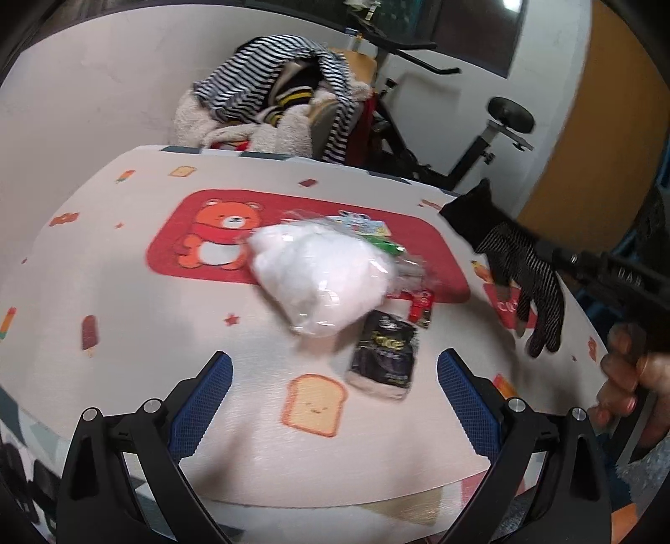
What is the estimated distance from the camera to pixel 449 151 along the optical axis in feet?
3.485

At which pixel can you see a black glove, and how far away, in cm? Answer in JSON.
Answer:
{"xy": [519, 268], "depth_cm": 19.1}

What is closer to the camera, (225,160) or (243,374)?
(243,374)

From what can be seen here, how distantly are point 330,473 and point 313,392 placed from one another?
0.196 feet

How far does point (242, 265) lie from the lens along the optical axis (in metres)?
0.240

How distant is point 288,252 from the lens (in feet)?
0.638

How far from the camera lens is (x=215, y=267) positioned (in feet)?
0.755

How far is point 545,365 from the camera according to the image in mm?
221

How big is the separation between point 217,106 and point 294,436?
874mm

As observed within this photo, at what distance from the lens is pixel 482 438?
6.3 cm

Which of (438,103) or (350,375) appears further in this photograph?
(438,103)

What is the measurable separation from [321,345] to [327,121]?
0.604 metres

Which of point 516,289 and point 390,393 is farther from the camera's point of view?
point 516,289

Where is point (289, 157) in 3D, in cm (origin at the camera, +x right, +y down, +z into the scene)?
(-8.9, -24.7, 48.4)

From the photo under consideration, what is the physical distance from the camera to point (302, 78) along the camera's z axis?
0.598m

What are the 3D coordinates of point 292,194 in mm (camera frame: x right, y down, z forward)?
(-59, -122, 360)

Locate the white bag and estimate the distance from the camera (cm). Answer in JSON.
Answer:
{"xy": [323, 276], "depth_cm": 17.5}

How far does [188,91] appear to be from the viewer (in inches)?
24.19
